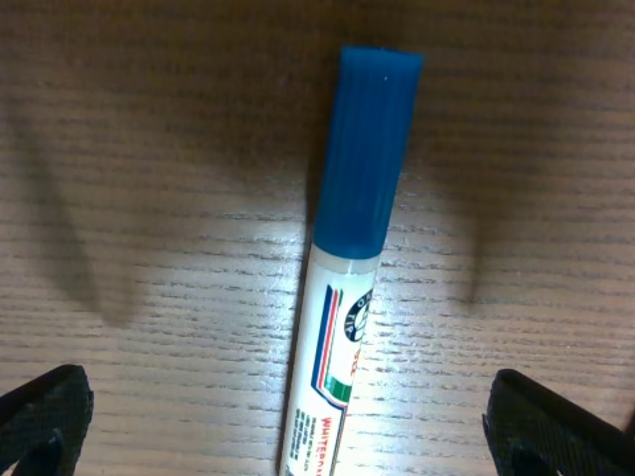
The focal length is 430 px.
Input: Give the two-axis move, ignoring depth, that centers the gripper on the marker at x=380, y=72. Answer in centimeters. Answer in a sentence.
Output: That's 1.7cm to the right and 6.6cm up.
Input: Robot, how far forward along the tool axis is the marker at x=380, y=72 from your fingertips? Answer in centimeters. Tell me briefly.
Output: 0.8cm or so.
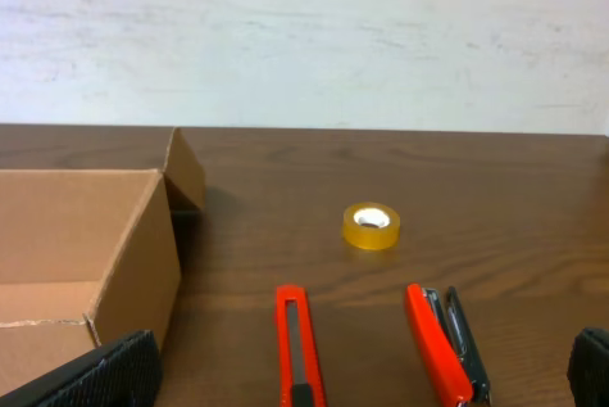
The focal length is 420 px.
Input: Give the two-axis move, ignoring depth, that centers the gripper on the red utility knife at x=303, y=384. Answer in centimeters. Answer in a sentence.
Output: That's 3.3cm to the left and 13.7cm down.
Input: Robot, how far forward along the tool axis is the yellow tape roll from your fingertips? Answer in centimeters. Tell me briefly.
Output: 30.2cm or so.
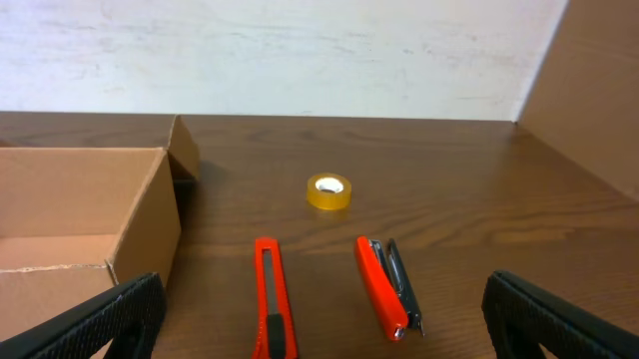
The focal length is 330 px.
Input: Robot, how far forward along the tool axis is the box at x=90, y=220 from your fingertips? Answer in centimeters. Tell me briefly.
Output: 19.6cm or so.
